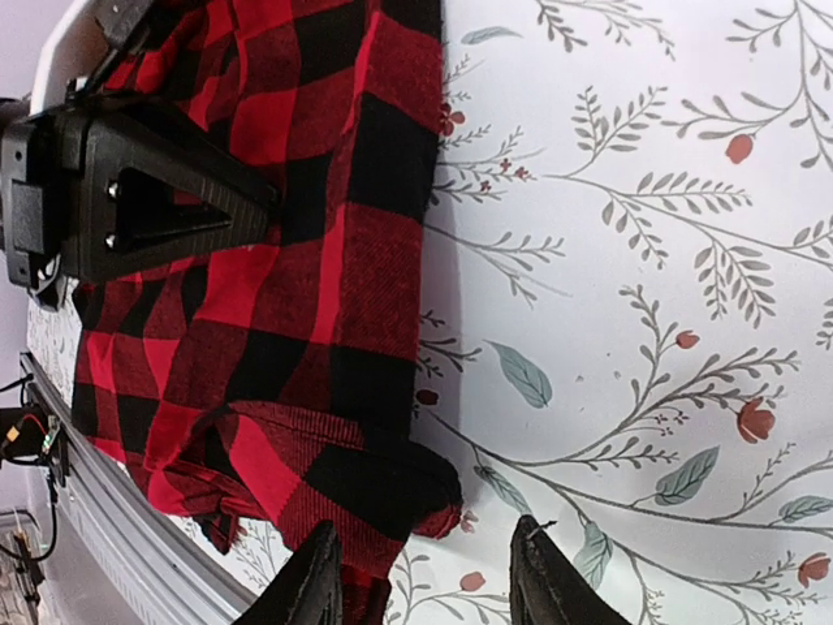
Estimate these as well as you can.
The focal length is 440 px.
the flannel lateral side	left
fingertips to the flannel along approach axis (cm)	7.5
